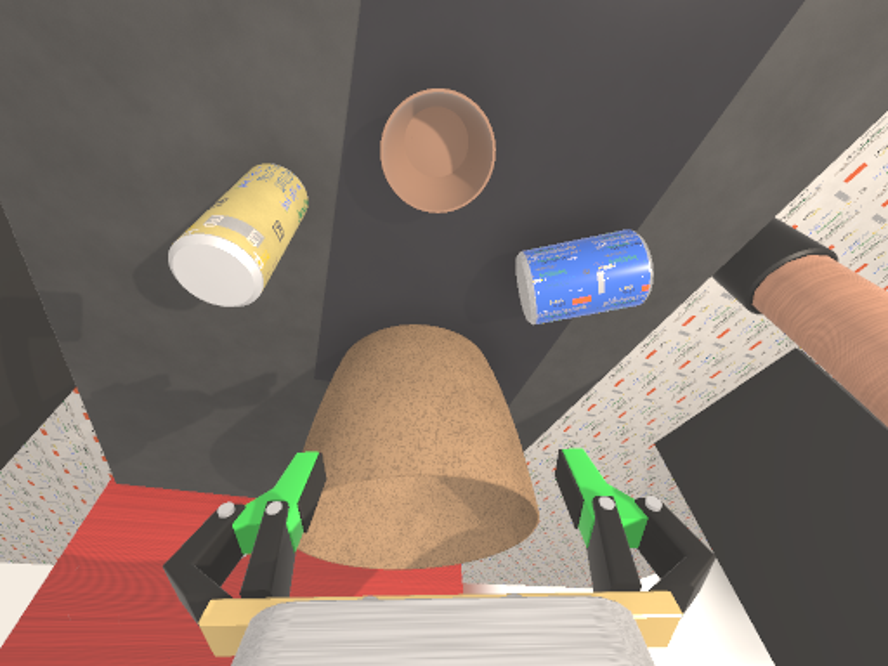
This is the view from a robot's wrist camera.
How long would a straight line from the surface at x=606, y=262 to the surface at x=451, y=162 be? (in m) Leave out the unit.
0.16
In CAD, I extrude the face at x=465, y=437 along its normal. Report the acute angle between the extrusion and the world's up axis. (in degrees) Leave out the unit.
88
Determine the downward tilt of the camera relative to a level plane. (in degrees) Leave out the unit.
47
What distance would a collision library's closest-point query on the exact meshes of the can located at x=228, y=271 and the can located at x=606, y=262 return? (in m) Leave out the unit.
0.20
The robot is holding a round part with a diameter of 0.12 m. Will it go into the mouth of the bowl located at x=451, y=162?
no
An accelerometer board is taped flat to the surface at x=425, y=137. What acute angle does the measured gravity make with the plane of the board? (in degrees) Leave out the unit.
90
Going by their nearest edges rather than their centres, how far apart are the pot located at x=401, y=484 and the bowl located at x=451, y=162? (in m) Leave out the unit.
0.15
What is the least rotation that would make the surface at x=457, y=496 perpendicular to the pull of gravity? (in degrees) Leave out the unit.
86
